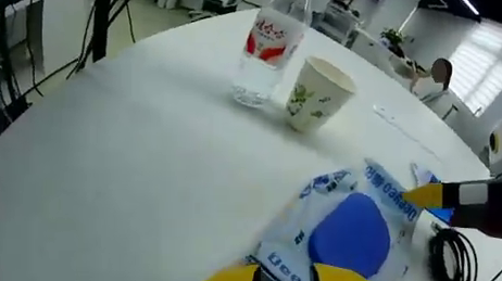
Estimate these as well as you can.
Measure the straight-line distance from the white table at (115, 178) to the paper cup at (317, 93). Report lengths in cm.
Answer:
21.7 centimetres
Verify: width of the paper cup at (317, 93) > 10 centimetres? Answer yes or no.
Answer:
no
what is distance of the white table at (115, 178) to the camera
Report lengths in cm.
Answer:
14.4 centimetres
Give me the depth of the paper cup at (317, 93). Report lengths in cm.
Answer:
24.6 centimetres
